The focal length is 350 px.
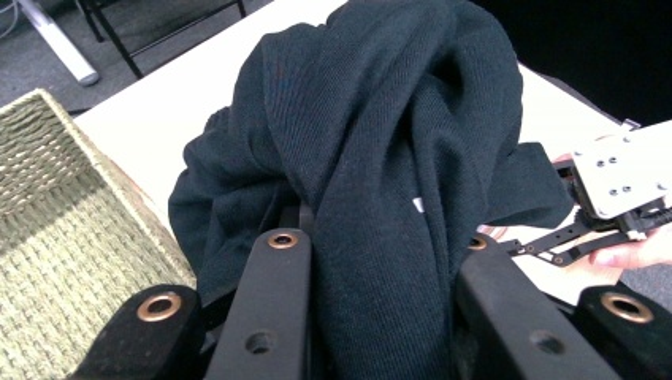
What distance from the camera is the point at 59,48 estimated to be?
126.1 centimetres

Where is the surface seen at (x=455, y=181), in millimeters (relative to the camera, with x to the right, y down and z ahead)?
(27, -2, 78)

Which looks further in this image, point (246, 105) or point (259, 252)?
point (246, 105)

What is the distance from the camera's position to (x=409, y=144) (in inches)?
3.21

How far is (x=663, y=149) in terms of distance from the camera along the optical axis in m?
0.213

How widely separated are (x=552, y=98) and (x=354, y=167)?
1.746 ft

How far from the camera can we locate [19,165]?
1.120 feet

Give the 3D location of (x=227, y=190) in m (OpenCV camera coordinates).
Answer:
(-0.039, 0.000, 0.124)

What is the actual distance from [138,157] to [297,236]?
0.406 metres

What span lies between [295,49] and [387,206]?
49mm

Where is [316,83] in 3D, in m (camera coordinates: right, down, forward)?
(-0.005, -0.027, 0.086)

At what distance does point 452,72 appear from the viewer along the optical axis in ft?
0.291

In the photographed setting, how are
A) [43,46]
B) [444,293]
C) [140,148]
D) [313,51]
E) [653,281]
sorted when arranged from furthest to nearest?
[43,46] → [653,281] → [140,148] → [313,51] → [444,293]

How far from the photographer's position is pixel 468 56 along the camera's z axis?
0.087 metres

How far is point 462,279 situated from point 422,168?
0.025m

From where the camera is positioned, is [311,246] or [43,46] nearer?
[311,246]

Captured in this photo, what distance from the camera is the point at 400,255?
2.75 inches

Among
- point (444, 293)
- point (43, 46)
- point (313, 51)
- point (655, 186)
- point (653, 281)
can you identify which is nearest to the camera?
point (444, 293)

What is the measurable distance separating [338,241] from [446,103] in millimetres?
44

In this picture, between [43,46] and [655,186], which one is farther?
[43,46]

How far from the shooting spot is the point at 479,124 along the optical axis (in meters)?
0.084

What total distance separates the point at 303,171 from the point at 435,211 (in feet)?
0.105

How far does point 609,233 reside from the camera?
0.268 m
